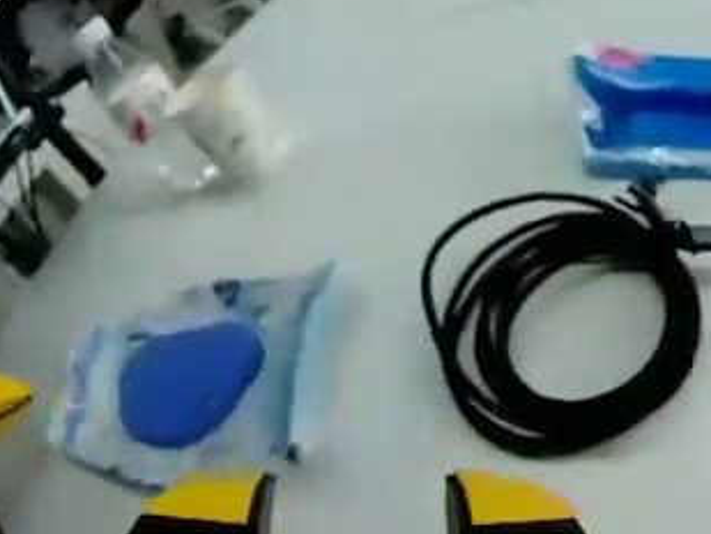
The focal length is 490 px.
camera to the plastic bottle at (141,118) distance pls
358 millimetres.

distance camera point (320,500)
183 millimetres.

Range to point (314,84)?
445 millimetres.

